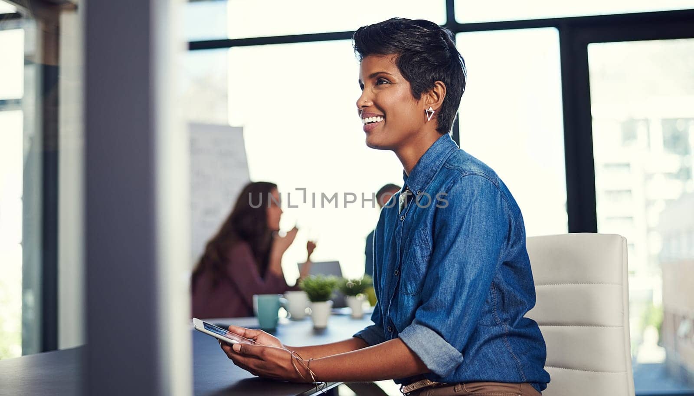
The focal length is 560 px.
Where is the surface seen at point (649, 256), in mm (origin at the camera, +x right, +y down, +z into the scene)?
(1836, 357, 3424)

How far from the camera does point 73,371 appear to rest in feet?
3.55

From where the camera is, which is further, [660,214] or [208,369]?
[660,214]

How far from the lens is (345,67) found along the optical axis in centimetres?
376

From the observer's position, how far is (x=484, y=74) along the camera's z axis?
361 centimetres

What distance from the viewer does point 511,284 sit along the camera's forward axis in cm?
105

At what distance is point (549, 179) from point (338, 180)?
135 centimetres

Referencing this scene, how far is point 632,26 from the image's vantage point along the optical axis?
351cm

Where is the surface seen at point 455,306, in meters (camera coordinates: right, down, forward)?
(0.18, 0.18, 0.92)

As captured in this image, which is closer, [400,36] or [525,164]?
[400,36]

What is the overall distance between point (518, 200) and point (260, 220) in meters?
1.58

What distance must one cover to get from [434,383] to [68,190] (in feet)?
2.75

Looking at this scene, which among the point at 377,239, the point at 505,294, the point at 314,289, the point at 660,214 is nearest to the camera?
the point at 505,294

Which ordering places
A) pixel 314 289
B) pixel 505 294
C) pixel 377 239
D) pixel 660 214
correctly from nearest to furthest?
pixel 505 294 < pixel 377 239 < pixel 314 289 < pixel 660 214

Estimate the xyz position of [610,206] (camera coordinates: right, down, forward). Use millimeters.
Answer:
(1626, 49, 3471)

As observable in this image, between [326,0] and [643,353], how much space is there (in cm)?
296

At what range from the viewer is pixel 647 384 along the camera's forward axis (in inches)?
130

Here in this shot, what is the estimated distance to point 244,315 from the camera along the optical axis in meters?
2.80

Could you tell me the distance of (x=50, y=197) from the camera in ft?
11.7

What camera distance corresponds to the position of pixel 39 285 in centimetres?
371

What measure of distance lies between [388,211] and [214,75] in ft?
10.3

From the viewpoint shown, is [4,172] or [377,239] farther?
[4,172]

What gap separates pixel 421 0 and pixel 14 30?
2685mm
